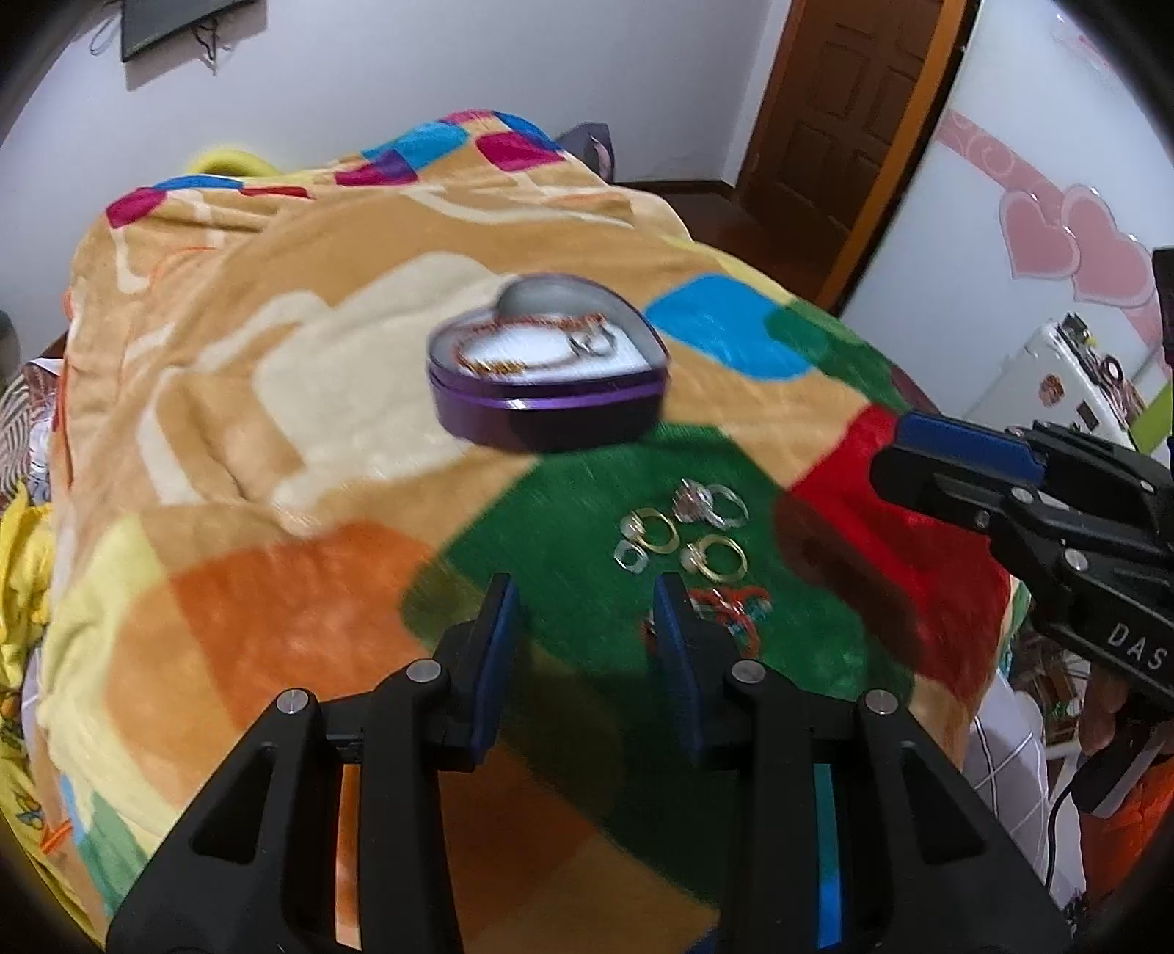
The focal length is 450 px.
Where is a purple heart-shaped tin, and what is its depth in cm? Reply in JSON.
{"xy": [547, 382], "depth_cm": 16.2}
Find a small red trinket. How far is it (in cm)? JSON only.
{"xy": [734, 610], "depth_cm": 14.8}
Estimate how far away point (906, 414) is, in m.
0.126
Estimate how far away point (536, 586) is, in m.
0.149
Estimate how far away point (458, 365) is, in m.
0.175
